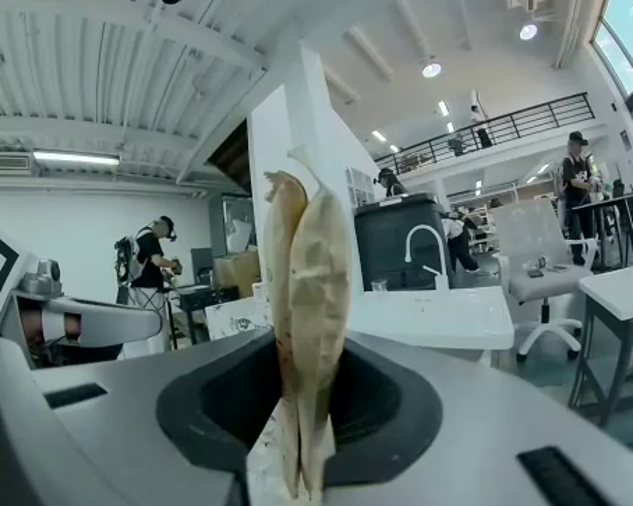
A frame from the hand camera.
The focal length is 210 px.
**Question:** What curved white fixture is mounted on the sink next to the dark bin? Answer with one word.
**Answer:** Faucet

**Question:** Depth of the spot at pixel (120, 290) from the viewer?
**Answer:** 1.54 meters

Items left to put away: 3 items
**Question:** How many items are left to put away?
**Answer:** There are 3 items left to put away.

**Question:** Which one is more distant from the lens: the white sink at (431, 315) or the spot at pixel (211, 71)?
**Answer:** The spot at pixel (211, 71)

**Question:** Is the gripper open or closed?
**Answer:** Closed, or nearly so

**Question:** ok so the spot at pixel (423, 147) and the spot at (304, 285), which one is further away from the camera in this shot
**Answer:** The spot at pixel (423, 147)

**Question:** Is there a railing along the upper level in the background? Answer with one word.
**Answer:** Yes

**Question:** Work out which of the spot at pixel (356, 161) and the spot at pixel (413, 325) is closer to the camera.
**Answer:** The spot at pixel (413, 325)

